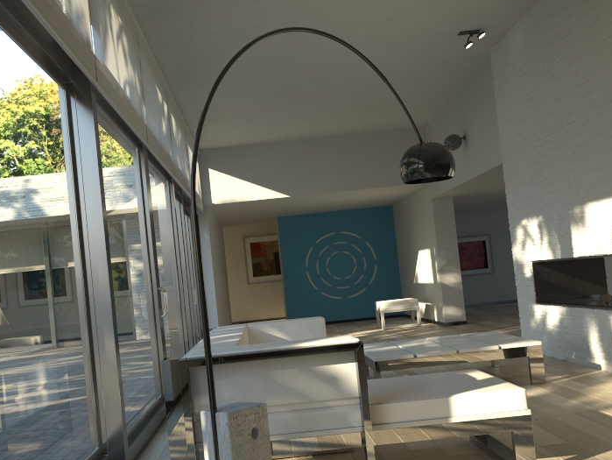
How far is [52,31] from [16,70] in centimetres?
22

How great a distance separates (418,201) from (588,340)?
6.86 metres

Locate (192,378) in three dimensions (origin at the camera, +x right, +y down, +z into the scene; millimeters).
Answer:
(-485, 631, 3270)

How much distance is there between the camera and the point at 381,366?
18.5ft

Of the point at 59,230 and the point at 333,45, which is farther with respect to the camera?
the point at 333,45

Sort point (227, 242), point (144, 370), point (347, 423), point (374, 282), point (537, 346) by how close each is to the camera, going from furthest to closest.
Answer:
point (227, 242)
point (374, 282)
point (537, 346)
point (144, 370)
point (347, 423)

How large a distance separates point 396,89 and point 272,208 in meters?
4.69

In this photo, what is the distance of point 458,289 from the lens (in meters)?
11.9

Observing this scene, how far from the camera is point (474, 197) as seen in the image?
12.7 m

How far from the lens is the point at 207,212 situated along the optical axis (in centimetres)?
1179

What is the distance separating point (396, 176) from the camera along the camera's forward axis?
12.0 m

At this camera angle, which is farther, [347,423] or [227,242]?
[227,242]

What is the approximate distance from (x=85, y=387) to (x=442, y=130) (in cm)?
802

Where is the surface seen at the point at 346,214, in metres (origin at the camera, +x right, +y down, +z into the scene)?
(0.79, -0.31, 15.37)

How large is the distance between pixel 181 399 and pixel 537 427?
2077 millimetres

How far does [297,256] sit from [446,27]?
28.1 feet

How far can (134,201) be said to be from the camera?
551 cm

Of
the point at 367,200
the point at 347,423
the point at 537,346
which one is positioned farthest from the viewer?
the point at 367,200

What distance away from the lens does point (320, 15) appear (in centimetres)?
641

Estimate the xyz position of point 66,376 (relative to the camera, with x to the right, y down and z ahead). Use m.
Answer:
(-1.11, 0.67, 3.50)

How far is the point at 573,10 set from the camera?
6.04 meters

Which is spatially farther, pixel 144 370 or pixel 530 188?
pixel 530 188

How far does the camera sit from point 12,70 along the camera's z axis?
3186mm
